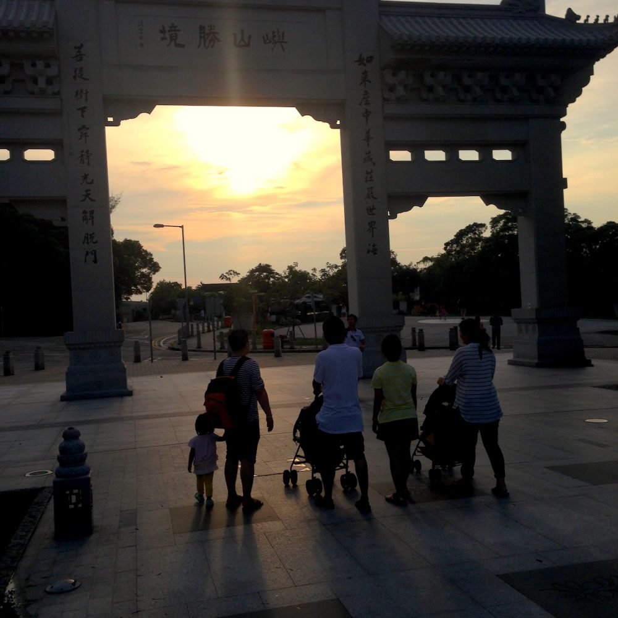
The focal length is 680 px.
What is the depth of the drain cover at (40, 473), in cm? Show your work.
Edges: (24, 475), (52, 471)
True size: about 34.5 cm
Size in the image = sqrt((52 - 24)^2 + (475 - 471)^2) = 28 px
Depth = focal length * true size / size in the image = 680 * 34.5 / 28 = 837.9 cm
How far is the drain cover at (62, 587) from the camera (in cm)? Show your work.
Edges: (45, 590), (80, 583)
True size: about 25.6 cm
Size in the image = sqrt((80 - 45)^2 + (590 - 583)^2) = 36 px
Depth = focal length * true size / size in the image = 680 * 25.6 / 36 = 483.6 cm
